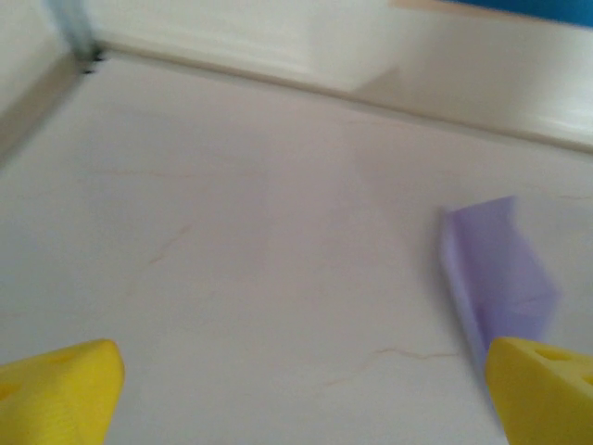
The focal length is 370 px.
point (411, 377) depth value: 29 centimeters
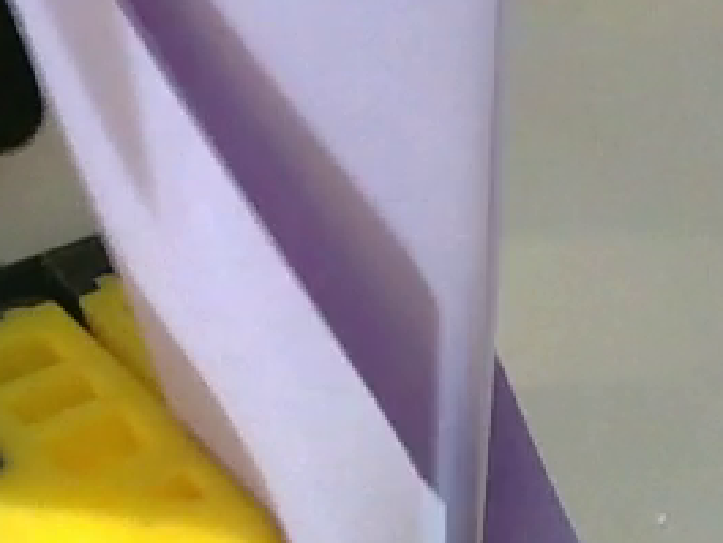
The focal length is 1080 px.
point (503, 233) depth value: 46 centimeters
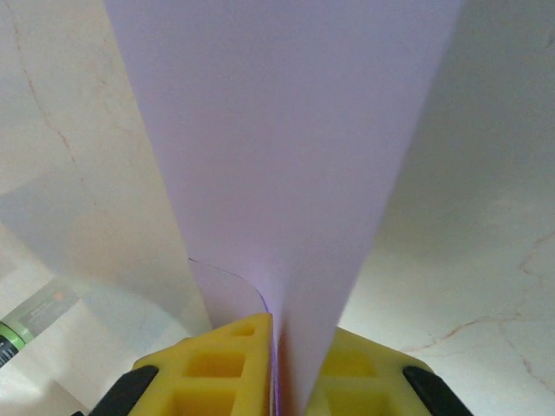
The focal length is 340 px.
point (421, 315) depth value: 10 centimeters
